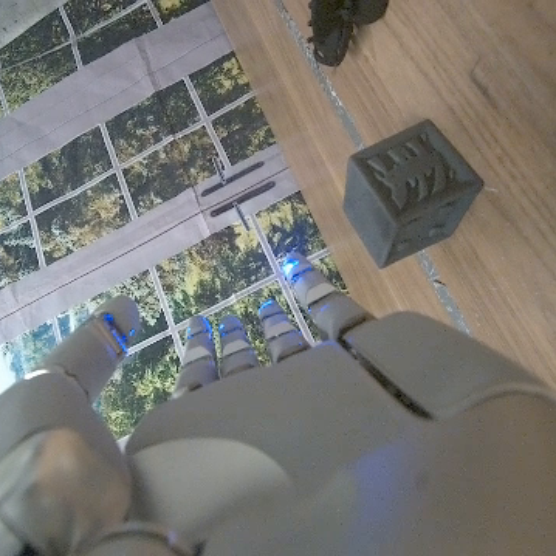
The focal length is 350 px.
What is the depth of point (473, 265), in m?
0.226
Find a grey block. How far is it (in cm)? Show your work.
Position in the image: (414, 183)
Endpoints: (386, 140), (435, 242)
Size in the image = sqrt((435 - 386)^2 + (242 - 140)^2) = 113 px
True size ≈ 6.9 cm
Depth = focal length * true size / size in the image = 350 * 6.9 / 113 = 21.4 cm
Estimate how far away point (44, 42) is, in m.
0.831
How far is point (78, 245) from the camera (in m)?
0.648
